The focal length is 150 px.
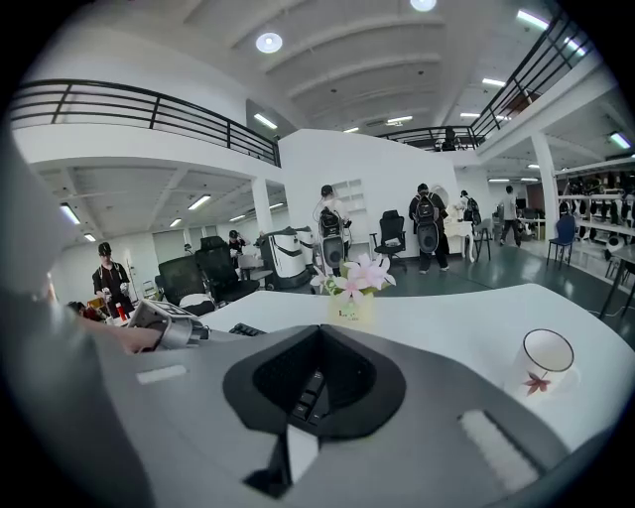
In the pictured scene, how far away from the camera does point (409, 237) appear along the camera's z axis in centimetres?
270.6

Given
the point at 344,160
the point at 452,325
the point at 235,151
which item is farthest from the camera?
the point at 344,160

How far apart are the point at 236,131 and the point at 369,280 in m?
3.713

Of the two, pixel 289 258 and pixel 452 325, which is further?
pixel 289 258

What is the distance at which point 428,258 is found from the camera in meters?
2.142

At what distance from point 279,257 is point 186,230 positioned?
16.279 ft

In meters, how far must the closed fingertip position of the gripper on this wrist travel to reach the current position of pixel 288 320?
0.355

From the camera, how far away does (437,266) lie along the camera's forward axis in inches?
87.86

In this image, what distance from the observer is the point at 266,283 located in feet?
8.530

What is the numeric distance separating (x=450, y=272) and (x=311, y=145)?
3758 mm

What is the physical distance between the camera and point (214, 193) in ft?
10.843

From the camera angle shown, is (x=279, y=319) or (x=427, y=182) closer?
(x=279, y=319)

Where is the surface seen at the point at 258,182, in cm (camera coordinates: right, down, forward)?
(-130.1, -146.4, 283.9)

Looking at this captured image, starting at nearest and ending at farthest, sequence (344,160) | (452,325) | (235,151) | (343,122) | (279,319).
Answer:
(452,325) < (279,319) < (235,151) < (344,160) < (343,122)

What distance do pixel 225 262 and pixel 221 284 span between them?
0.936 ft

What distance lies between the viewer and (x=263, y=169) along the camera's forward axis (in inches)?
114.28

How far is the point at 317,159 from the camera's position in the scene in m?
3.039

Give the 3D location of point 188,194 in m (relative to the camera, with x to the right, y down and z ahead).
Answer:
(-3.134, -1.348, 2.729)

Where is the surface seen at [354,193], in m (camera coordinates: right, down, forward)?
(0.689, -1.173, 2.879)

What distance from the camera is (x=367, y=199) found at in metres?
2.841

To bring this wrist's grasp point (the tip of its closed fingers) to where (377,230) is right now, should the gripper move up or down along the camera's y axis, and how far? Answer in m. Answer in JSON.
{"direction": "up", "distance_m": 0.480}

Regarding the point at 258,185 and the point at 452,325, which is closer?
the point at 452,325

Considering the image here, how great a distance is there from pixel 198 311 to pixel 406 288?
2441mm

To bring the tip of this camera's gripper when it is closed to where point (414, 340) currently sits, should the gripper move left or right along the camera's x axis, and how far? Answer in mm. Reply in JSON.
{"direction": "right", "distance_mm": 197}

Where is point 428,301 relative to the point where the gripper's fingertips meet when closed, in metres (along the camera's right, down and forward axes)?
(0.315, 0.088, 0.258)

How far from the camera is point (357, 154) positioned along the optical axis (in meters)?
2.725

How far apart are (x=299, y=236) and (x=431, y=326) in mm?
2777
